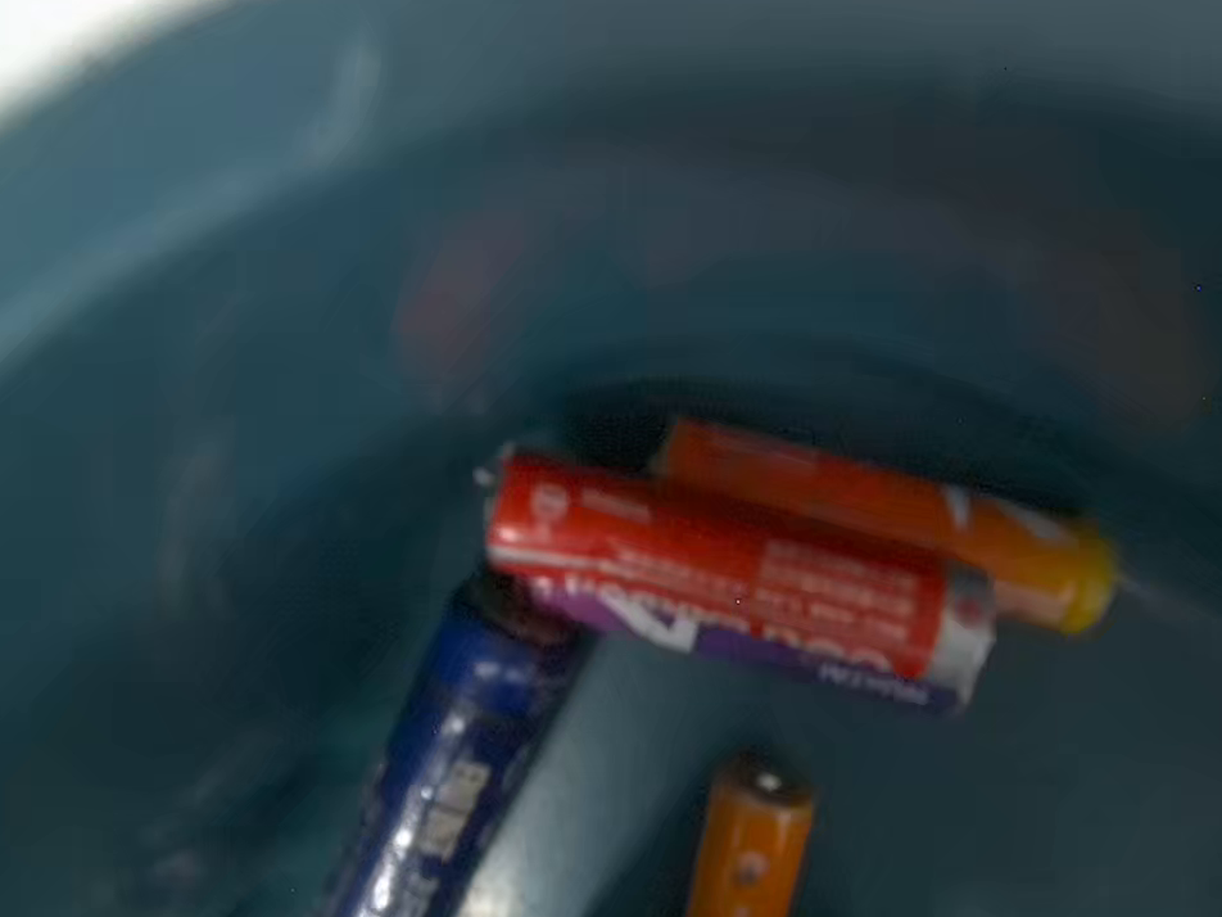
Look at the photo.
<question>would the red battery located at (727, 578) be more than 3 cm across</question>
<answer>no</answer>
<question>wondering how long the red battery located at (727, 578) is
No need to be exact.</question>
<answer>4 cm</answer>
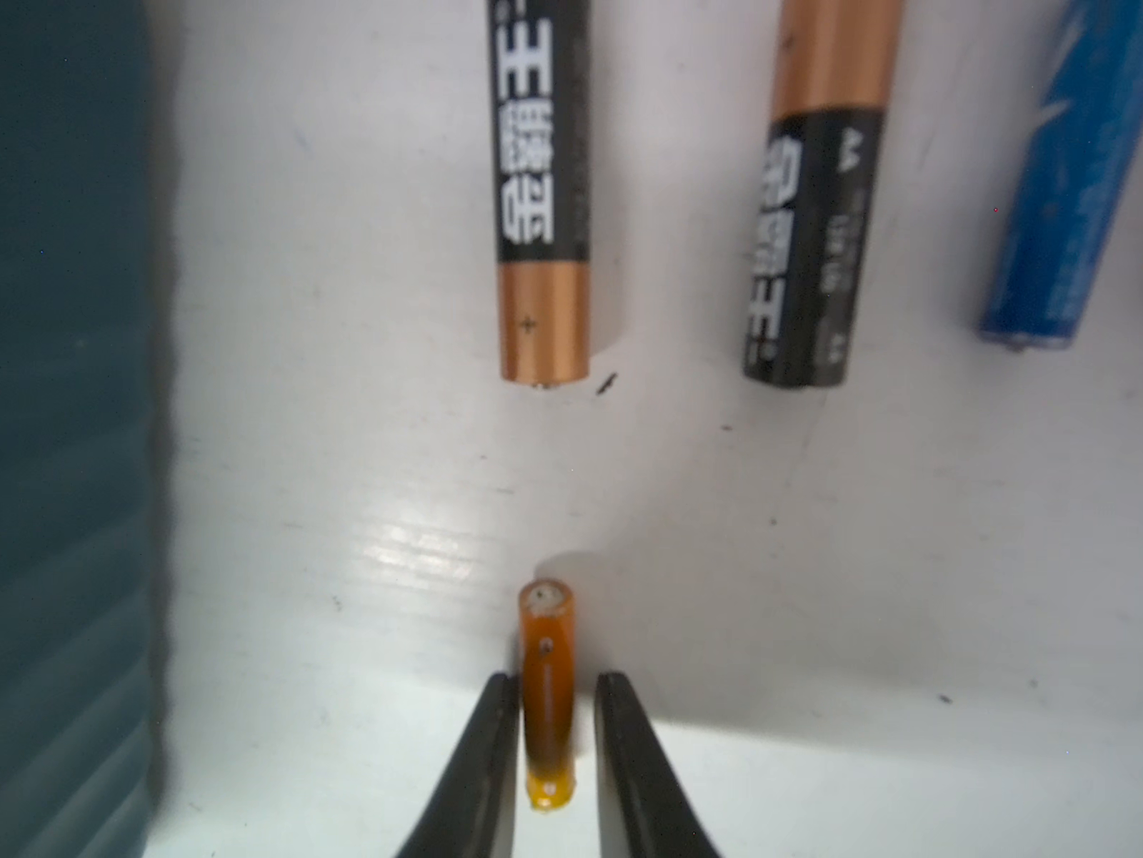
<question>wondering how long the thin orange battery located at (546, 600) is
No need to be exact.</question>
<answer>4 cm</answer>
